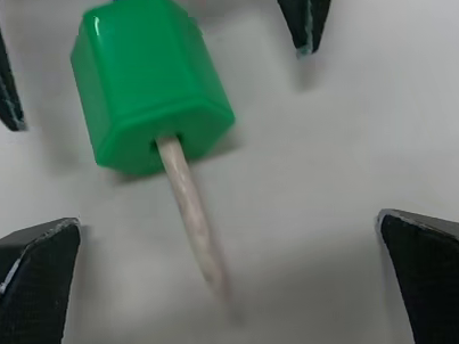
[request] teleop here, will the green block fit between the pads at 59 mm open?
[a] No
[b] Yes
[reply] b
